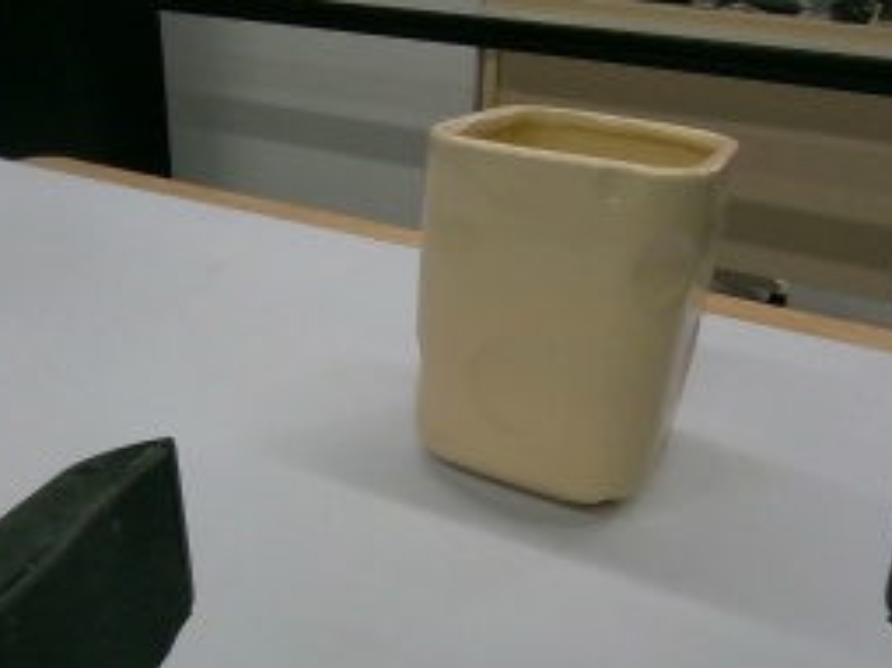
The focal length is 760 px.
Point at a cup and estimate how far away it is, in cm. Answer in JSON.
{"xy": [571, 194], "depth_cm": 19.7}
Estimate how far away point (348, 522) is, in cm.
23.5
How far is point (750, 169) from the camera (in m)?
1.30
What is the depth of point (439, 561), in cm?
22.3
